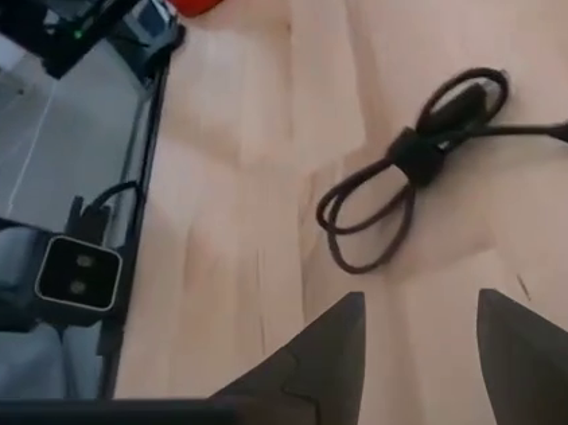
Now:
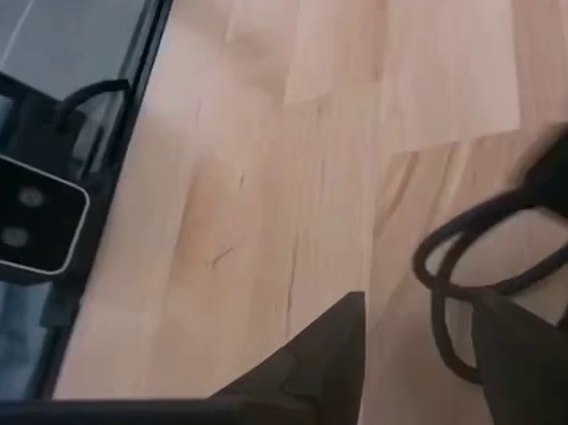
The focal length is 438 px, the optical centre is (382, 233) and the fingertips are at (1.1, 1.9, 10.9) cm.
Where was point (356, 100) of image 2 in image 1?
[280, 152]
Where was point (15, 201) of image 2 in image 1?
[75, 264]
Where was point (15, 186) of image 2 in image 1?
[74, 255]
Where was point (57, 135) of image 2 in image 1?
[94, 219]
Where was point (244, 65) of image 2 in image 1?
[211, 150]
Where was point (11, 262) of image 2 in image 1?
[78, 303]
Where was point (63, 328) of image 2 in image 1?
[114, 352]
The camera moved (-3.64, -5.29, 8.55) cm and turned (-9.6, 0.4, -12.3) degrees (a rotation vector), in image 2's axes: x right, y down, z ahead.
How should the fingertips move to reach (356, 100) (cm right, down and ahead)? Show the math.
Match in image 1: (280, 152)
Lens distortion: small
Corrected for the turn = (280, 152) rotated by (9.6, -0.4, 12.3) degrees = (300, 51)
Disparity in x = 300 - 356 = -56 px
Pixels from centre = 300 - 382 = -82 px
Depth = (focal length * move right - pixels from centre * move ahead) / disparity = (438 * (-3.64) - (-82) * 8.55) / (-56) = (-1594.32 - (-701.1)) / (-56) = -893.22 / (-56) = 16.0 cm
Right of the camera = (x - centre x) * depth / focal length = (356 - 382) * 16.0 / 438 = -0.9 cm
Down from the camera = (y - centre y) * depth / focal length = (100 - 233) * 16.0 / 438 = -4.9 cm
From the fingertips = (right, down, depth) - fingertips = (-0.9, -4.9, 16.0) - (1.1, 1.9, 10.9) = (-2.0, -6.8, 5.1) cm
Between the fingers? no
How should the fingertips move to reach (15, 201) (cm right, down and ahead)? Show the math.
Match in image 1: (75, 264)
Lens distortion: small
Corrected for the turn = (75, 264) rotated by (9.6, -0.4, 12.3) degrees = (74, 123)
Disparity in y = 123 - 201 = -78 px
Pixels from centre = 123 - 233 = -110 px
Depth = (focal length * move down - pixels from centre * move ahead) / disparity = (438 * (-5.29) - (-110) * 8.55) / (-78) = (-2317.02 - (-940.5)) / (-78) = -1376.52 / (-78) = 17.6 cm
Right of the camera ≈ -14.9 cm
Down from the camera ≈ -1.3 cm
From the fingertips = (right, down, depth) - fingertips = (-14.9, -1.3, 17.6) - (1.1, 1.9, 10.9) = (-16.0, -3.2, 6.7) cm
Between the fingers? no
